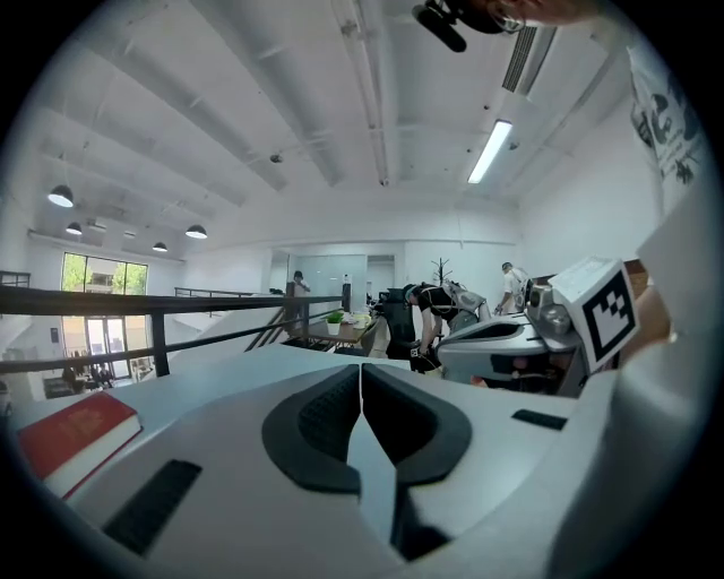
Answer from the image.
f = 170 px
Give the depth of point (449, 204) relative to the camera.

Point (449, 204) lies at roughly 10.9 ft from the camera.

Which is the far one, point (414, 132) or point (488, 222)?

Seen from the camera, of point (414, 132) and point (488, 222) the further one is point (488, 222).

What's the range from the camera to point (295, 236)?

The depth of point (295, 236) is 13.1 ft.

